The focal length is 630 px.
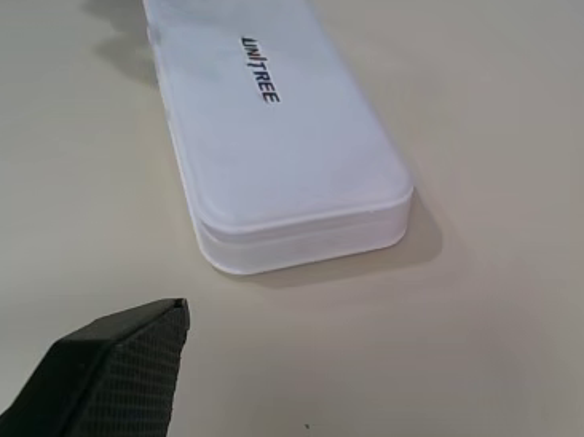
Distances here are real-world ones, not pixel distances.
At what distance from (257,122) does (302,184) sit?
0.122 feet

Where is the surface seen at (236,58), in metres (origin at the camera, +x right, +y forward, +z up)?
(-0.022, 0.269, 0.066)

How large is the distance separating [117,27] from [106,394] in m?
0.304

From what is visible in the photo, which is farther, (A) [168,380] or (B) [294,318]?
(B) [294,318]

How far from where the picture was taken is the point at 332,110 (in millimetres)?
245

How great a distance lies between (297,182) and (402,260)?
5.2cm

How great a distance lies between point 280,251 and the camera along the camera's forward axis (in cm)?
21.6

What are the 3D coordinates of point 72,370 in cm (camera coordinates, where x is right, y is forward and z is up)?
(-2.4, 7.1, -1.7)

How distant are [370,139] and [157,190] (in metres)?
0.088

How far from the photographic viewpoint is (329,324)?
213 millimetres

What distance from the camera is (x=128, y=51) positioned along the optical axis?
328 mm

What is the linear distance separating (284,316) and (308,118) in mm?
76

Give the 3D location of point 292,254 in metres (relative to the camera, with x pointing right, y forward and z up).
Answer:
(0.001, 0.219, -0.013)

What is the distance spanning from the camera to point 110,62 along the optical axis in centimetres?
32.0

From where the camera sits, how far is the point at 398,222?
0.731ft

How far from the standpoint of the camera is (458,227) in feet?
0.809

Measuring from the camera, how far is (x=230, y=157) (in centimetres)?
22.3

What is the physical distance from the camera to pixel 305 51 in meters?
0.275

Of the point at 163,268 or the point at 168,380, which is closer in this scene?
the point at 168,380

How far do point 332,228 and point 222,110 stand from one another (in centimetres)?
6.5
